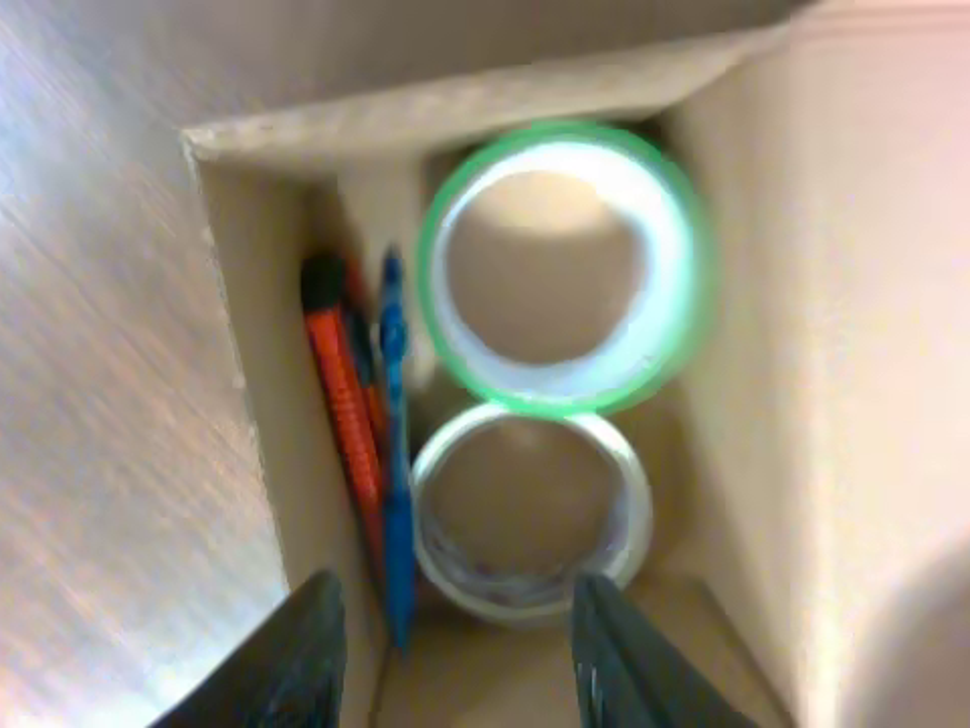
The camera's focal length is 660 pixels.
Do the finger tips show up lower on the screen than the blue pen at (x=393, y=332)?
yes
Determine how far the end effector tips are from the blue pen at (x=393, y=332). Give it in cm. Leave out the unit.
17
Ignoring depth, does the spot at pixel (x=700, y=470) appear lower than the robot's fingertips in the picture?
no
